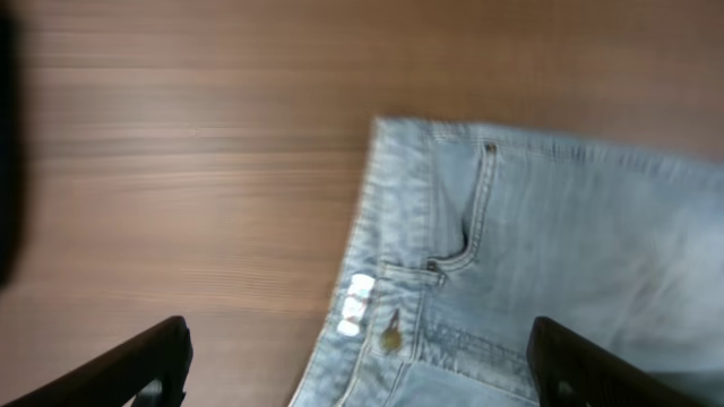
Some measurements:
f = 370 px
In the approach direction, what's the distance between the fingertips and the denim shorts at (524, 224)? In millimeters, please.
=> Approximately 208 millimeters.
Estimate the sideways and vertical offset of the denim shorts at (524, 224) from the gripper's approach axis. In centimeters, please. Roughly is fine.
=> It's 14 centimeters right and 8 centimeters down.
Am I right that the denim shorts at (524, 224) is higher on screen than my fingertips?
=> Yes.
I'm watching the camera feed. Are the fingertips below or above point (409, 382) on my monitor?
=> The fingertips appear above point (409, 382) in the 2D image.
